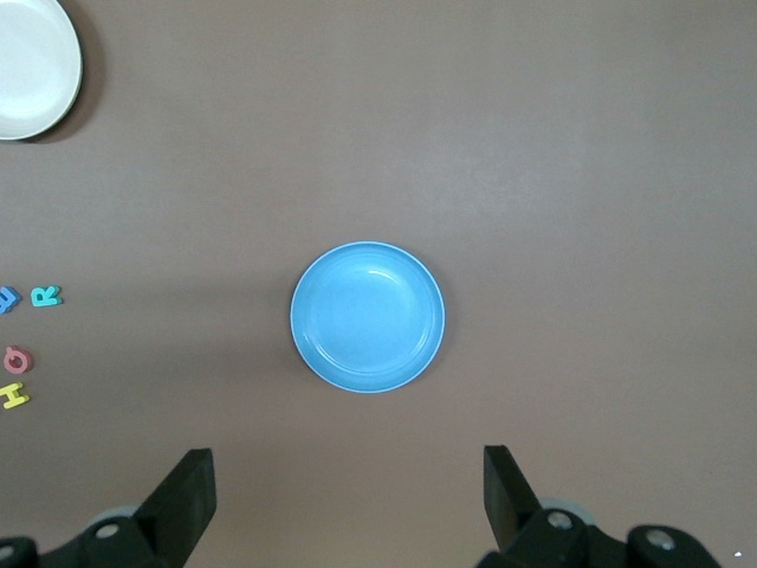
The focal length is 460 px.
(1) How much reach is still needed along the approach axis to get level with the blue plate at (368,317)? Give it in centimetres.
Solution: 43.8
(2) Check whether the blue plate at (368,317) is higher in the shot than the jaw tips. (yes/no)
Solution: Yes.
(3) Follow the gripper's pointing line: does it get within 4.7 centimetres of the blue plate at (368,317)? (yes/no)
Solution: Yes.
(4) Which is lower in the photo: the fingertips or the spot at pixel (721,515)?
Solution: The spot at pixel (721,515).
